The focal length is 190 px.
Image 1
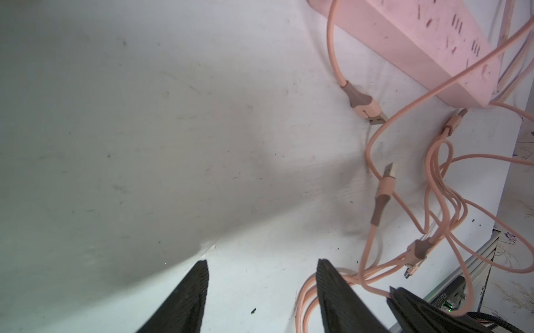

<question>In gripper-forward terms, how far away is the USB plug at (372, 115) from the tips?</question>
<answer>Counting only the direction the gripper points, the USB plug at (372, 115) is ahead of the jaw tips by 2.9 inches.</answer>
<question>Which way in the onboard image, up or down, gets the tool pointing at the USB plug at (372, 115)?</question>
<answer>In the wrist camera image, pointing straight at the USB plug at (372, 115) requires the gripper to move up.</answer>
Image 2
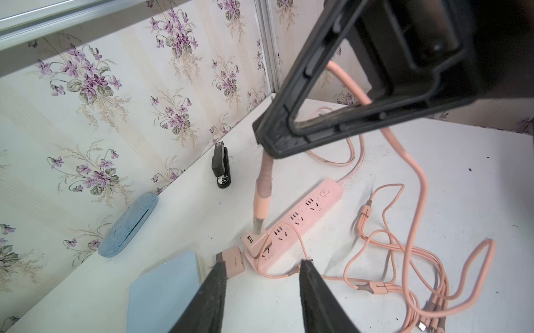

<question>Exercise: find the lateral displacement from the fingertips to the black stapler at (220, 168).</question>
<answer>The lateral move that lines the hand up with the black stapler at (220, 168) is 4.2 inches to the left.</answer>
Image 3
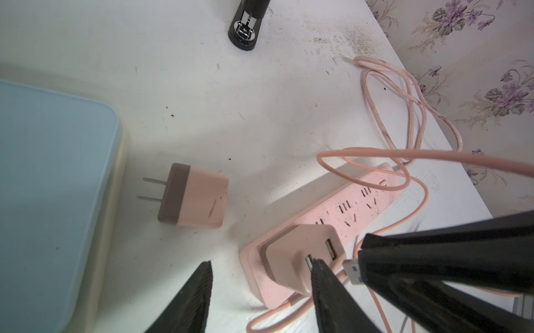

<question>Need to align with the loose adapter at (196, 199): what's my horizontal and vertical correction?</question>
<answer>The planar move that aligns the end effector with the loose adapter at (196, 199) is 1.9 inches to the left and 0.2 inches up.</answer>
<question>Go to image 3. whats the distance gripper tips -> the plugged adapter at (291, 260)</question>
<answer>From the fingertips, the distance to the plugged adapter at (291, 260) comes to 0.8 inches.</answer>
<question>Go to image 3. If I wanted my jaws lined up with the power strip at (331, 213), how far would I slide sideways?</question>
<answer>The left/right gap between the gripper fingers and the power strip at (331, 213) measures 2.6 inches to the right.</answer>
